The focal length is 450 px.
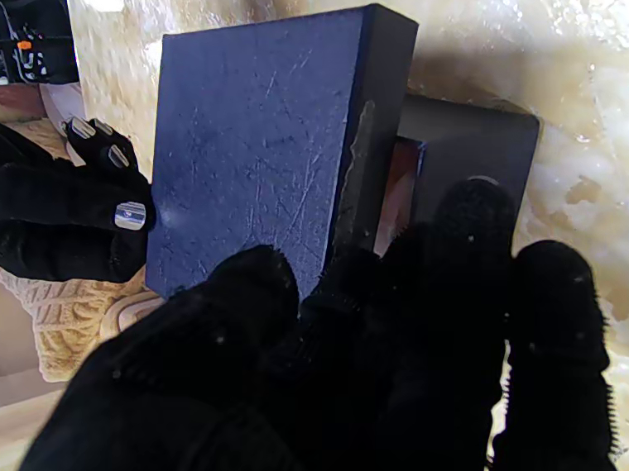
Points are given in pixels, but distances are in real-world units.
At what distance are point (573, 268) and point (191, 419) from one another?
3.46 inches

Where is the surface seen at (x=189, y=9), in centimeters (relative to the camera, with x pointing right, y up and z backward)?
(-11.5, 20.7, -41.5)

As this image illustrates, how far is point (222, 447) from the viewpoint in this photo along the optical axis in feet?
0.192

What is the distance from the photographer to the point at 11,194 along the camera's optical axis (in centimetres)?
21.4

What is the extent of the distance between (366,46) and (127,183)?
6.18 inches

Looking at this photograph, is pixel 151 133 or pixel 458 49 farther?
pixel 151 133

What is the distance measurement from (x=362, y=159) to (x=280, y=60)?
0.159 feet

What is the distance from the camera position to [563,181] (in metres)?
0.195

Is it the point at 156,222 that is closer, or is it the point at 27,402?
the point at 156,222

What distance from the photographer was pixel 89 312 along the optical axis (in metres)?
0.505

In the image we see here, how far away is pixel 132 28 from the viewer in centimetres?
53.9

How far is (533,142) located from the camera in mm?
194

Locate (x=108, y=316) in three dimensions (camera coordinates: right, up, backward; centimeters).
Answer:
(-23.9, -9.4, -50.7)

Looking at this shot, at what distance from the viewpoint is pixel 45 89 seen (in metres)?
1.003

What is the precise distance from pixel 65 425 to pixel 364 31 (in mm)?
128

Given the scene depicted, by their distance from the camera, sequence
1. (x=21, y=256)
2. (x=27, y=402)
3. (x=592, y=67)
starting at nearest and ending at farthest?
1. (x=592, y=67)
2. (x=21, y=256)
3. (x=27, y=402)

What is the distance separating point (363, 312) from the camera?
13.0 cm
